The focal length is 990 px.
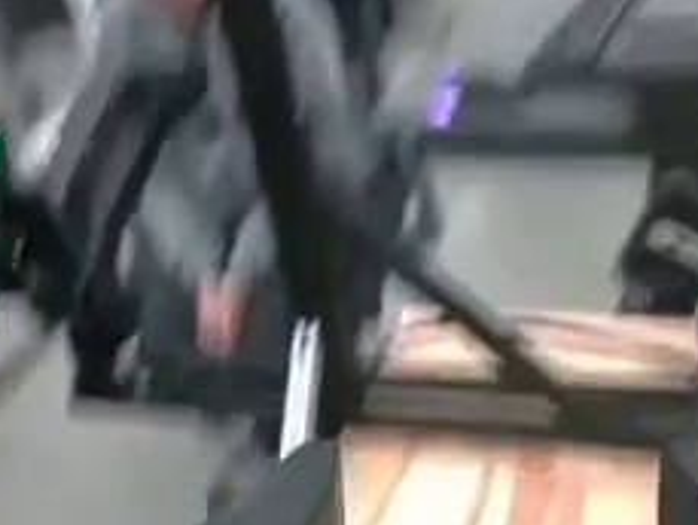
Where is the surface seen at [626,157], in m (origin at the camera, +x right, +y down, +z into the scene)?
(0.334, -0.126, 1.175)

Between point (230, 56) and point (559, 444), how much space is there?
1.301ft

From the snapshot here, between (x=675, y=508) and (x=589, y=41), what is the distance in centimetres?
127.4

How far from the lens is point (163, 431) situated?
2.24m

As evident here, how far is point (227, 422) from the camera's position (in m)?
0.90

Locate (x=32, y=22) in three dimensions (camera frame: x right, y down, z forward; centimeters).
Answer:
(-120.5, -91.3, 389.4)

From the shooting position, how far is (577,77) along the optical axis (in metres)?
1.26

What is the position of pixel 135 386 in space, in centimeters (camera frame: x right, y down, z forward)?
(-19.8, 11.6, 93.4)

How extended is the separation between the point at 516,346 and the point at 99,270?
1.246ft

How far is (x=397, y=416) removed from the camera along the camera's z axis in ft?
2.76

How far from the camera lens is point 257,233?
63.91 inches

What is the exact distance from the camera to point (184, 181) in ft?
5.41

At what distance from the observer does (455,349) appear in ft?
2.96

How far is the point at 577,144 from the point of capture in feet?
3.88

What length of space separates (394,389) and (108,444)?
1.52 metres

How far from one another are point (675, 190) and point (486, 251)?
216.6cm

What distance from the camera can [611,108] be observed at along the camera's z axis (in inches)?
46.76
